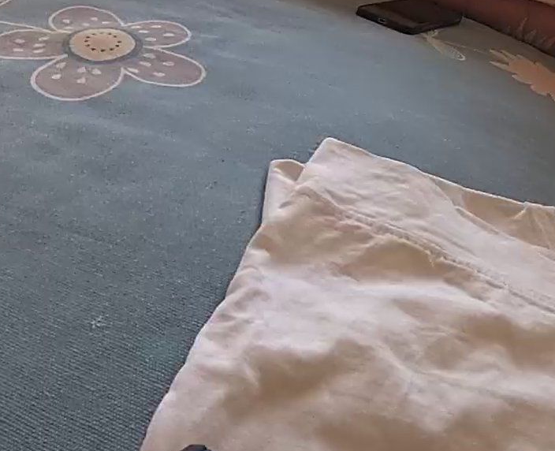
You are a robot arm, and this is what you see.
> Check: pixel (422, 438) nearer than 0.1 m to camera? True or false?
false
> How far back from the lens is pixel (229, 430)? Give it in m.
around 0.171 m
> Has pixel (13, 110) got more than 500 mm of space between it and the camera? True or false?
false
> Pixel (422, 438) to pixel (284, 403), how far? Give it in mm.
around 48 mm
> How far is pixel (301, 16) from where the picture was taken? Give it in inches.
around 21.9 in
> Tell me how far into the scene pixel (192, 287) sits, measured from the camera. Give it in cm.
around 22.7 cm
